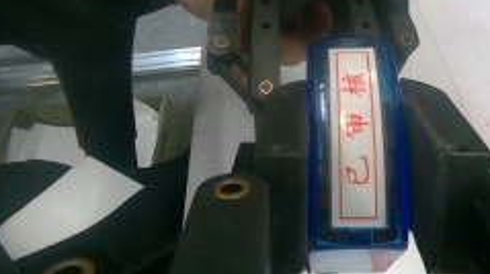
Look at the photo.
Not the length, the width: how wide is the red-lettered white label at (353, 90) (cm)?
1.0 cm

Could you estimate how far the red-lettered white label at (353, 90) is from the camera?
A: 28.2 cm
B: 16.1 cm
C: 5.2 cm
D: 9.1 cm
D: 9.1 cm

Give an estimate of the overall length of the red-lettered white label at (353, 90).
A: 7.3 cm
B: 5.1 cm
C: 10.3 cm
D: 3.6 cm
D: 3.6 cm

